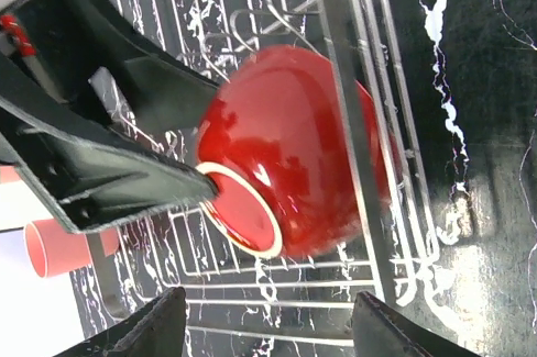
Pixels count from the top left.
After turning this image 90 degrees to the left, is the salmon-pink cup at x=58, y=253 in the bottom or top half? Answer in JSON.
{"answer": "bottom"}
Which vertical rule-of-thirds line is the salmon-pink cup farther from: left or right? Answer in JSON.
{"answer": "right"}
